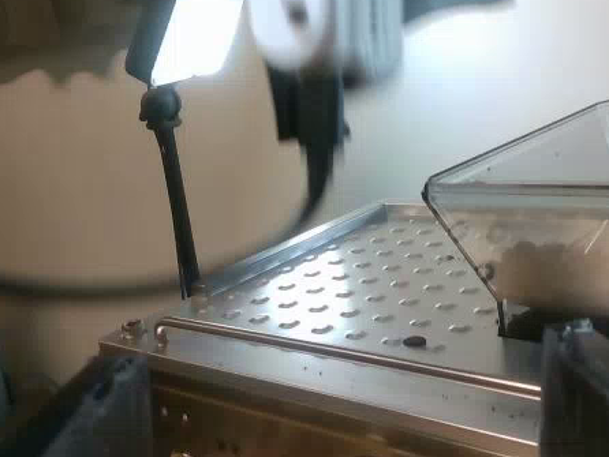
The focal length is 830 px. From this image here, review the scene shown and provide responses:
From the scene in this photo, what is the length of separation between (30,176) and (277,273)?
160.5 cm

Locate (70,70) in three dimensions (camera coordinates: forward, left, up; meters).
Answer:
(1.684, 0.466, 0.317)

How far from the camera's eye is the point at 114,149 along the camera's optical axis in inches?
65.30

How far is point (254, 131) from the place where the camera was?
4.480 ft

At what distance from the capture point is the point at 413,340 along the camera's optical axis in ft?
0.971

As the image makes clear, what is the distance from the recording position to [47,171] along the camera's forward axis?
6.039 ft

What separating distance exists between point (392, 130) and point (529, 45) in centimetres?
26.8

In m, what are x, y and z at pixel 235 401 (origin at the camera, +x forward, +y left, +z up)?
(0.300, 0.024, -0.062)

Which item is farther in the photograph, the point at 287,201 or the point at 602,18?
the point at 287,201

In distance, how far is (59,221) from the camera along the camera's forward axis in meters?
1.869

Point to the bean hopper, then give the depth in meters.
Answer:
(596, 198), 0.246 meters

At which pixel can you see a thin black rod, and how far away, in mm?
[174, 198], 1112 mm

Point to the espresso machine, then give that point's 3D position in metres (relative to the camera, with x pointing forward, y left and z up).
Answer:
[336,306], at (0.346, -0.013, -0.032)

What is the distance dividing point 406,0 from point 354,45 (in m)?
0.094

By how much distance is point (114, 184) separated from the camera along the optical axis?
169.3 cm

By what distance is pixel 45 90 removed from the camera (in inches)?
69.18

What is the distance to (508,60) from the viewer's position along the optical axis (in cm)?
117.8

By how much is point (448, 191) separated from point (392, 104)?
3.503ft

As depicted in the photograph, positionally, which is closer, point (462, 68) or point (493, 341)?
point (493, 341)
